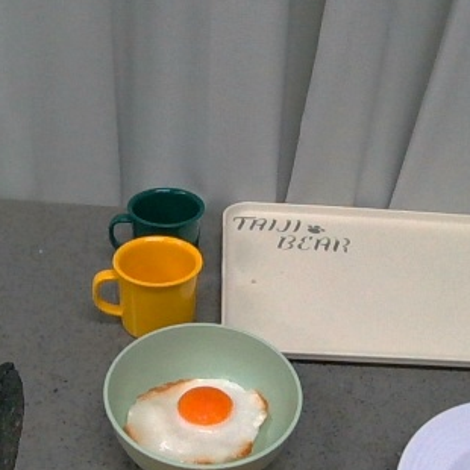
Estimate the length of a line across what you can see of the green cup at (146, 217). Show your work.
True span ≈ 8.8 cm
Opposite edges: (112, 218), (200, 217)
Apparent span = √((200 − 112)² + (218 − 217)²) = 88 px
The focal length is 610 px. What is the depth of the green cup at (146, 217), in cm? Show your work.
Distance = focal length × true span / apparent span = 610 × 8.8 / 88 = 61.0 cm
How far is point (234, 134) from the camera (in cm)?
68.9
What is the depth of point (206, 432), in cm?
42.1
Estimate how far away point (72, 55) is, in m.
0.645
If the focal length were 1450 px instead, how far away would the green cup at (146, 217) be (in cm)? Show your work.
Distance = focal length × true span / apparent span = 1450 × 8.8 / 88 = 145.0 cm
